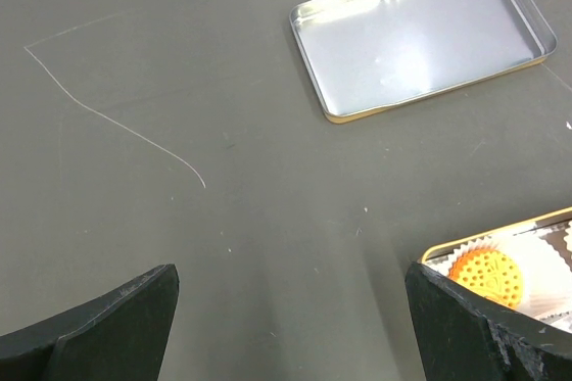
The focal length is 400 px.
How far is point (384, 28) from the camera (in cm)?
34.4
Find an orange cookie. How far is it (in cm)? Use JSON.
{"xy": [484, 271], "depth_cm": 25.1}
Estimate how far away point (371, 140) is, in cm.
31.3
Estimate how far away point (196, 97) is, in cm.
34.1
